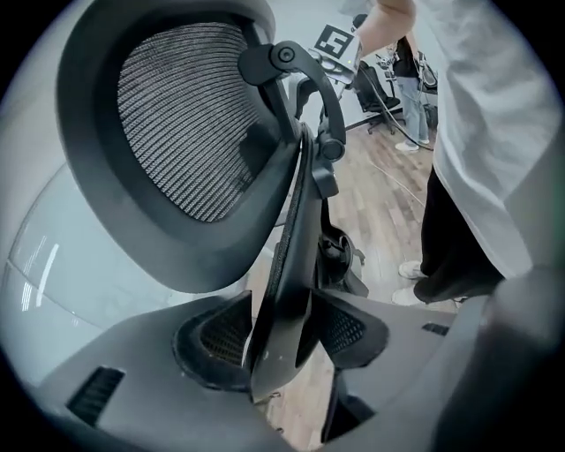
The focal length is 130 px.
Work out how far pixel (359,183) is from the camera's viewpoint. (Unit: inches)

roughly 49.4 in

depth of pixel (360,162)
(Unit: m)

roughly 1.407 m

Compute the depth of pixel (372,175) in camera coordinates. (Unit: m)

roughly 1.207 m

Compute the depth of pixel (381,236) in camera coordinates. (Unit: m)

roughly 0.870 m

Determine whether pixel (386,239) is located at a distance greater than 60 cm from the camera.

yes

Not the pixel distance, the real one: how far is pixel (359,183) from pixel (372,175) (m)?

roughly 0.176 m

